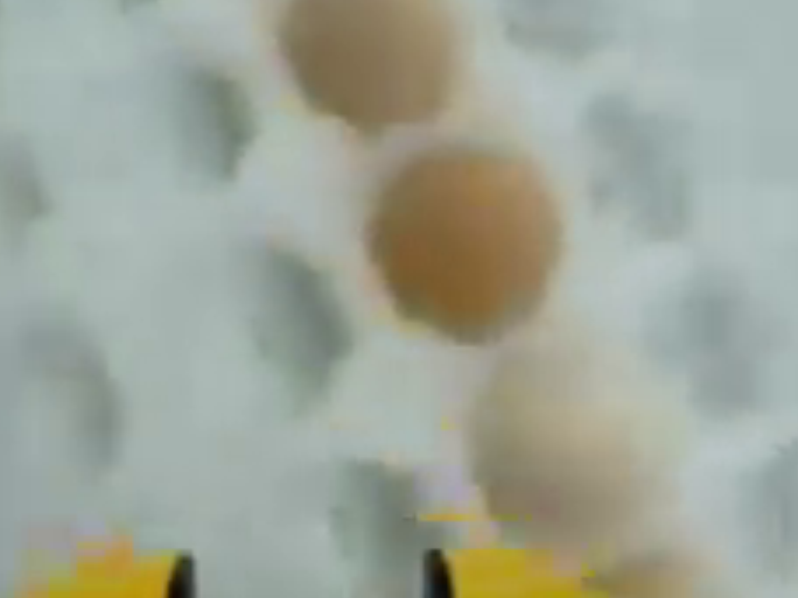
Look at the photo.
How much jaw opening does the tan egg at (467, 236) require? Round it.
It's about 0.04m across.

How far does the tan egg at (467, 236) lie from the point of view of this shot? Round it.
Approximately 0.15m.

